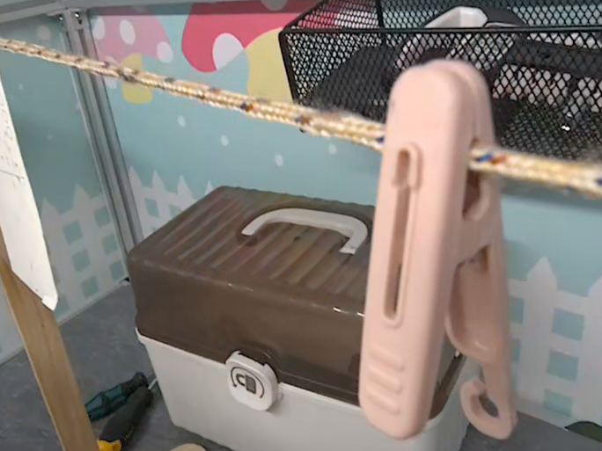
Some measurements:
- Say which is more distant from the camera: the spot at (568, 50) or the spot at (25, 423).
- The spot at (25, 423).
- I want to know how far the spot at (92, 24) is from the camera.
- 0.89 m.
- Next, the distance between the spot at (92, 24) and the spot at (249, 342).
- 0.59 m.
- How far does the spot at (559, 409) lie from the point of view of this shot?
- 0.66 m.
